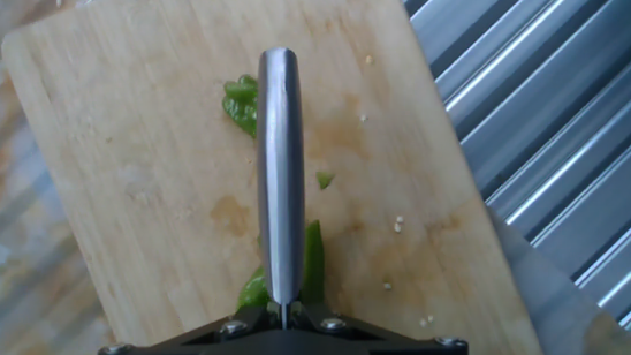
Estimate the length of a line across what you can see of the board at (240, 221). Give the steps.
Physical span ≈ 23.6 cm
Edges: (94, 281), (454, 136)
Apparent span = √((454 − 94)² + (281 − 136)²) = 388 px
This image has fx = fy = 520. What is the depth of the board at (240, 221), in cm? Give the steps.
Depth = focal length × physical span / apparent span = 520 × 23.6 / 388 = 31.6 cm
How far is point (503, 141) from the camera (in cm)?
33.7
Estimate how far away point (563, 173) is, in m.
0.34
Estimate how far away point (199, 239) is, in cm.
31.7
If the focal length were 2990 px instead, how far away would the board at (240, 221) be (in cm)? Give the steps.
Depth = focal length × physical span / apparent span = 2990 × 23.6 / 388 = 181.9 cm
